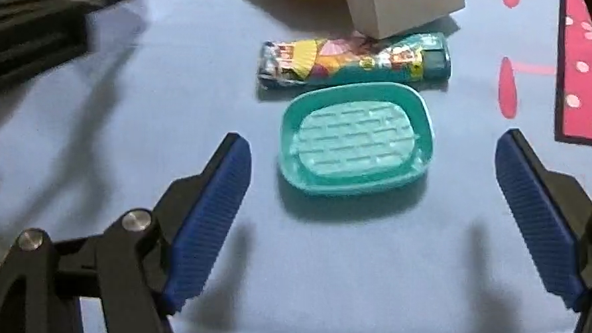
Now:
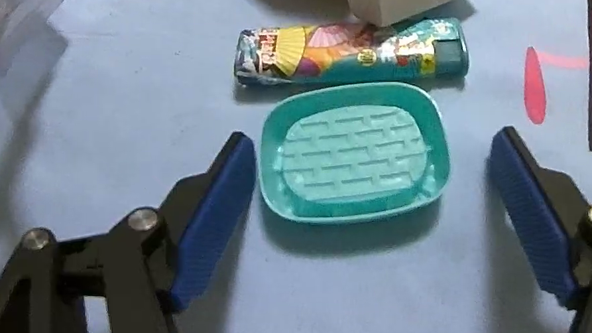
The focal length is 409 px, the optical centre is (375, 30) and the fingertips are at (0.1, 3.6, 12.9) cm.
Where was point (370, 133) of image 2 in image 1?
[369, 122]
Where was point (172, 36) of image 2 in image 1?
[202, 47]
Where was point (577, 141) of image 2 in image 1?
[543, 133]
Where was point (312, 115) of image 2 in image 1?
[322, 108]
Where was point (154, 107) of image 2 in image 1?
[187, 105]
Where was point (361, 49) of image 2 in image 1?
[362, 57]
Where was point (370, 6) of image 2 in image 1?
[369, 24]
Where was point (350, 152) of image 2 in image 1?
[353, 137]
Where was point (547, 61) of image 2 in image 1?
[519, 68]
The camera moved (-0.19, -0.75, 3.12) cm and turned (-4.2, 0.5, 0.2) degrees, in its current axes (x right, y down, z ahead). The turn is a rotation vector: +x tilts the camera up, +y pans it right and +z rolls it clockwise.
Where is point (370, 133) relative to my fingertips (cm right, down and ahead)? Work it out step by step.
Same point in image 1: (369, 122)
Lens distortion: small
Without the rotation = (369, 122) rotated by (4.2, -0.5, -0.2) degrees = (366, 91)
Shift in y = 91 - 133 = -42 px
Pixels from centre = 91 - 30 = 61 px
Depth = (focal length · move down - pixels from centre · move ahead) / shift = (409 · (-0.75) - 61 · 3.12) / (-42) = (-306.75 - 190.32) / (-42) = -497.07 / (-42) = 11.8 cm
Right of the camera = (x - centre x) · depth / focal length = (370 - 375) · 11.8 / 409 = -0.1 cm
Down from the camera = (y - centre y) · depth / focal length = (133 - 30) · 11.8 / 409 = 3.0 cm
Offset = (right, down, depth) - fingertips = (-0.1, 3.0, 11.8) - (0.1, 3.6, 12.9) = (-0.2, -0.6, -1.1) cm
Between the fingers? yes
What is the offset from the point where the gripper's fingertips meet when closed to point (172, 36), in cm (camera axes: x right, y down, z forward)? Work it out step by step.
Same point in image 1: (202, 47)
Lens distortion: too large to triangulate
Depth by eye ≈ 15.4 cm
Right of the camera ≈ -8.4 cm
Down from the camera ≈ 0.2 cm
Offset = (right, down, depth) - fingertips = (-8.4, 0.2, 15.4) - (0.1, 3.6, 12.9) = (-8.5, -3.4, 2.5) cm
Between the fingers? no
